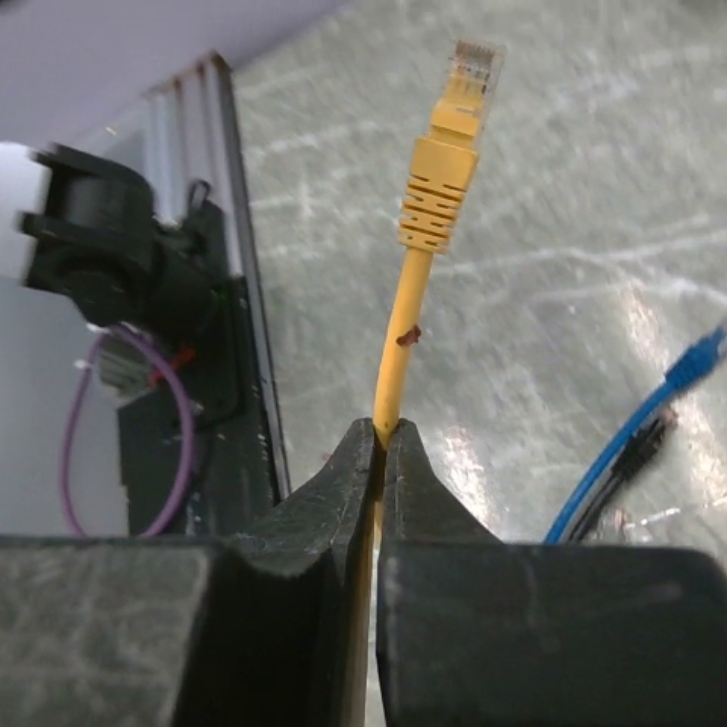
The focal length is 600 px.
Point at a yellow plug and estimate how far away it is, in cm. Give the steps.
Position in the image: (446, 158)
Edges: (398, 236), (446, 250)
Size in pixels = sqrt((446 - 398)^2 + (250 - 236)^2) = 50 px
Actual size ≈ 1.0 cm
Depth = focal length * actual size / size in pixels = 600 * 1.0 / 50 = 12.0 cm
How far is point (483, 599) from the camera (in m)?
0.032
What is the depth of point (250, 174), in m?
0.515
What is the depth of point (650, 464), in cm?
30.4
